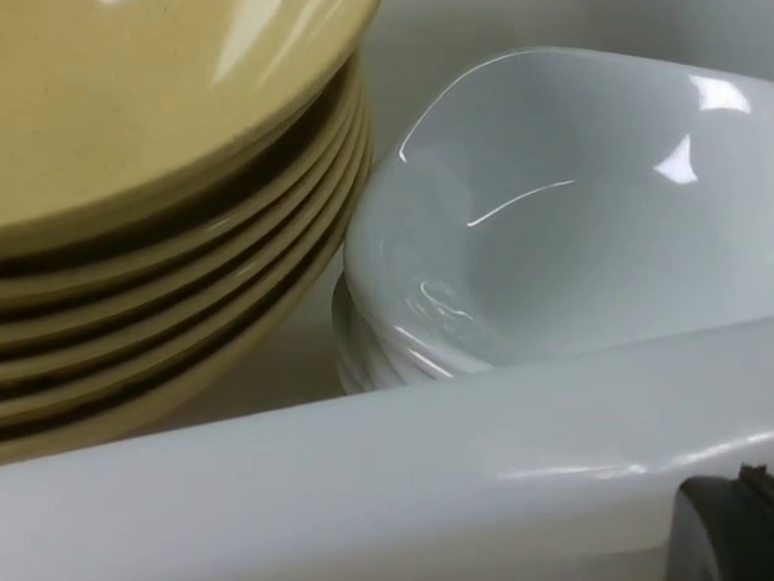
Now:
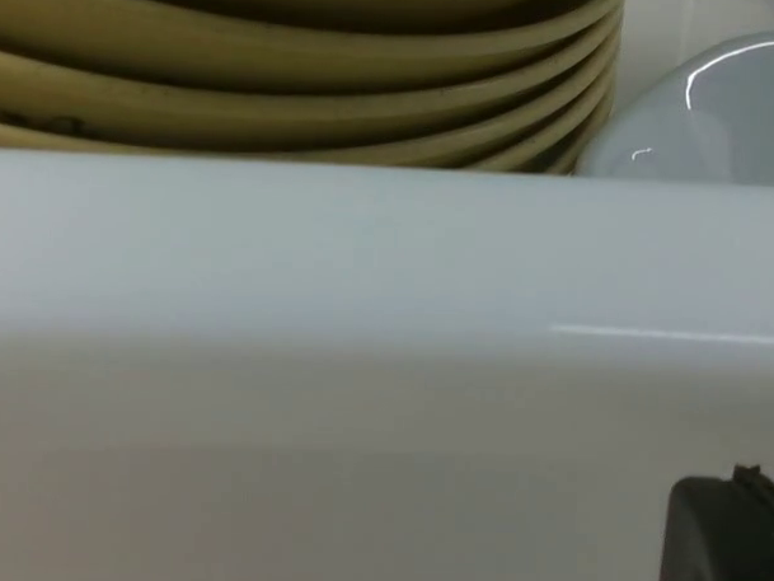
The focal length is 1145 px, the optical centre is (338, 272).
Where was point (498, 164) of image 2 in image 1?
[274, 273]
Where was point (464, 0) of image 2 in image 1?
[213, 187]
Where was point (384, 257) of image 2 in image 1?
[163, 518]
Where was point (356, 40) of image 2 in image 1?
[138, 254]
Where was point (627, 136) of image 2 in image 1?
[381, 187]
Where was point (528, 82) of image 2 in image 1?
[280, 212]
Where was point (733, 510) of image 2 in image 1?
on the gripper
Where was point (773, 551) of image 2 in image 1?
on the gripper
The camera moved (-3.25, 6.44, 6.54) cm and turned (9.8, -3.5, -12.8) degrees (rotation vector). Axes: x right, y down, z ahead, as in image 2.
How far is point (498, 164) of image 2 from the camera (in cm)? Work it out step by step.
Same point in image 1: (274, 273)
Lens distortion: small
Corrected for the turn = (274, 273) rotated by (-9.8, 3.5, 12.8) degrees = (323, 462)
Parallax in y = 462 − 164 = 298 px
Pixels from centre = 462 − 272 = 190 px
Depth = (focal length × move down − pixels from centre × move ahead) / parallax = (1145 × 6.44 − 190 × 6.54) / 298 = (7373.8 − 1242.6) / 298 = 6131.2 / 298 = 20.6 cm
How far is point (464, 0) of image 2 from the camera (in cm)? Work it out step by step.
Same point in image 1: (213, 187)
Lens distortion: small
Corrected for the turn = (213, 187) rotated by (-9.8, 3.5, 12.8) degrees = (283, 364)
Parallax in y = 364 − 0 = 364 px
Pixels from centre = 364 − 272 = 92 px
Depth = (focal length × move down − pixels from centre × move ahead) / parallax = (1145 × 6.44 − 92 × 6.54) / 364 = (7373.8 − 601.68) / 364 = 6772.12 / 364 = 18.6 cm
